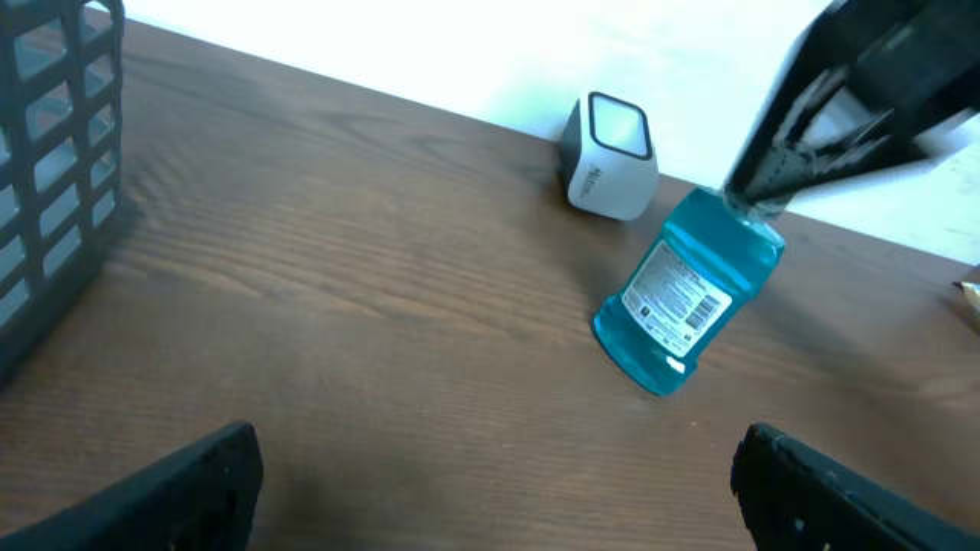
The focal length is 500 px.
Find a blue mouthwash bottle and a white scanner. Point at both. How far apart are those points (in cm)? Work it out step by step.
Blue mouthwash bottle: pixel (683, 306), depth ≈ 31.2 cm
White scanner: pixel (608, 153), depth ≈ 48.1 cm
Gap across the image ≈ 13.8 cm
Depth gap = 48.1 − 31.2 = 16.9 cm
Total distance = √(gap across the image² + depth gap²) = √(13.8² + 16.9²) = 21.8 cm
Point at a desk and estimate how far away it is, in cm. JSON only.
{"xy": [307, 306], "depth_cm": 30.6}
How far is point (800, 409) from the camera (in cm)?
39.8
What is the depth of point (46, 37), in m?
0.175
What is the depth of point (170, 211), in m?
0.325
